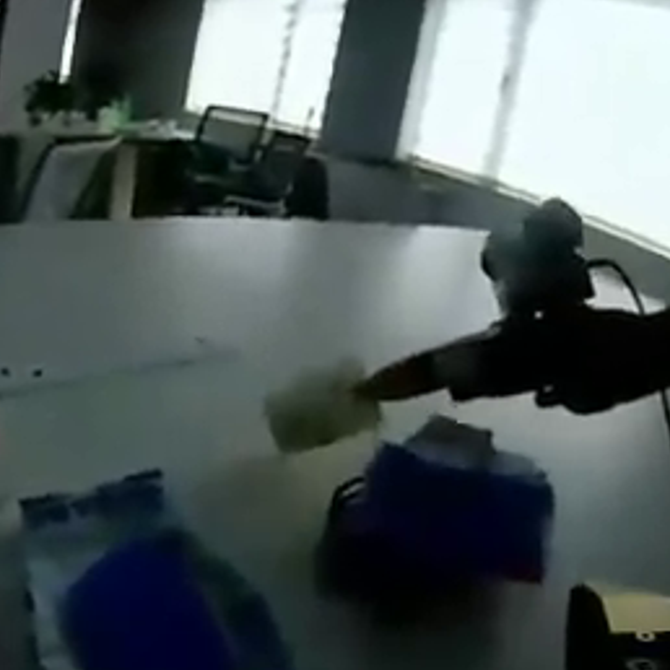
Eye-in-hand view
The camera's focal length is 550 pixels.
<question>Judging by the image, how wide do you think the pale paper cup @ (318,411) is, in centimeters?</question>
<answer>Probably around 7.3 centimeters.</answer>
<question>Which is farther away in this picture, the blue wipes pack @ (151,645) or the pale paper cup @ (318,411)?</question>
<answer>The pale paper cup is more distant.</answer>
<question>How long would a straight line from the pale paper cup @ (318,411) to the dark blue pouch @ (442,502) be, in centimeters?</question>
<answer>Estimated: 12.3 centimeters.</answer>
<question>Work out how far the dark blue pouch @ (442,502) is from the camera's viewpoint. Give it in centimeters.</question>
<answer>33.4 centimeters from the camera.</answer>
